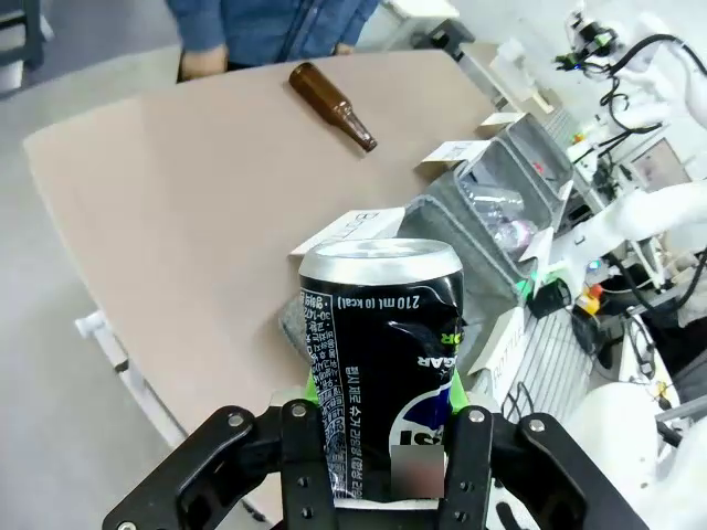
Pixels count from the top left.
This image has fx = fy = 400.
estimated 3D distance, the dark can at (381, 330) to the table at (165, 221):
41.7 cm
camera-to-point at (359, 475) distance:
11.1 cm
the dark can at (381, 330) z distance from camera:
9.7 cm
